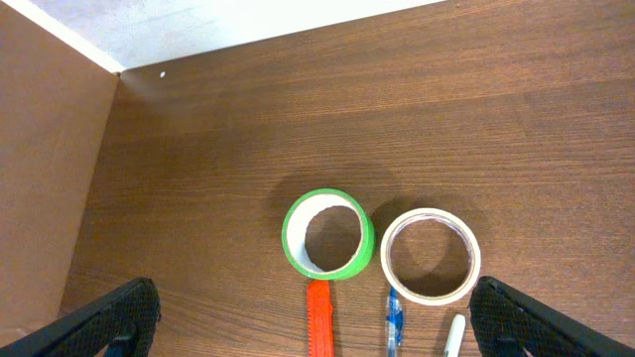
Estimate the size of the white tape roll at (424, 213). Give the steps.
True size ≈ 9.1 cm
Opposite edges: (381, 256), (480, 256)
Size in pixels = 480 - 381 = 99 px
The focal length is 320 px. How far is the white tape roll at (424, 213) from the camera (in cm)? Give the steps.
Distance = focal length · true size / size in pixels = 320 · 9.1 / 99 = 29.4 cm
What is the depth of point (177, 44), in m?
0.527
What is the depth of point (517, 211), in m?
0.317
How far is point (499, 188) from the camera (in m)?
0.328
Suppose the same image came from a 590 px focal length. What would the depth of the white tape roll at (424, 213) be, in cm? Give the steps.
Distance = focal length · true size / size in pixels = 590 · 9.1 / 99 = 54.2 cm
